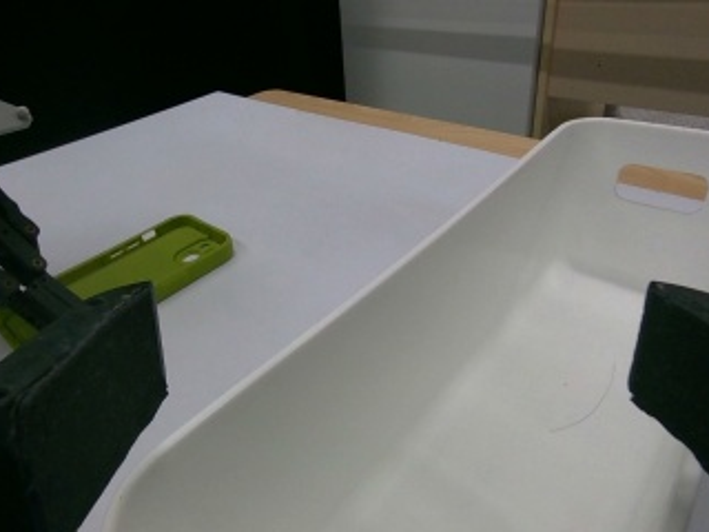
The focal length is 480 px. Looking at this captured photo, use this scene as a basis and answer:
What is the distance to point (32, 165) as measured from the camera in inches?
21.83

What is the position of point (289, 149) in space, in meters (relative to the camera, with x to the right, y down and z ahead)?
(-0.070, -0.124, 0.513)

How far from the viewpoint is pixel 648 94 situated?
4.188ft

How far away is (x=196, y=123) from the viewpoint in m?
0.622

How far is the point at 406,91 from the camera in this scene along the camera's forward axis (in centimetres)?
171.0

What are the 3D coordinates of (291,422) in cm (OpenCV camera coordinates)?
(-1.9, 4.7, 14.6)

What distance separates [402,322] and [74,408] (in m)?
0.127

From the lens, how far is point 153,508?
4.50 inches

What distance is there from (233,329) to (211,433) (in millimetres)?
171

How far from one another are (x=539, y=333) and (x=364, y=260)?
12.5 centimetres

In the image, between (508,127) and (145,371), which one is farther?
(508,127)

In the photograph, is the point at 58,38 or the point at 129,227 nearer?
the point at 129,227

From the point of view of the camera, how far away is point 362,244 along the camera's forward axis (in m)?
0.348

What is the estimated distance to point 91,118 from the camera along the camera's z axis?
0.916 metres

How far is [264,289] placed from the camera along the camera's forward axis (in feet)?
1.042

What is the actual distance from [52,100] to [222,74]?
1.206 feet
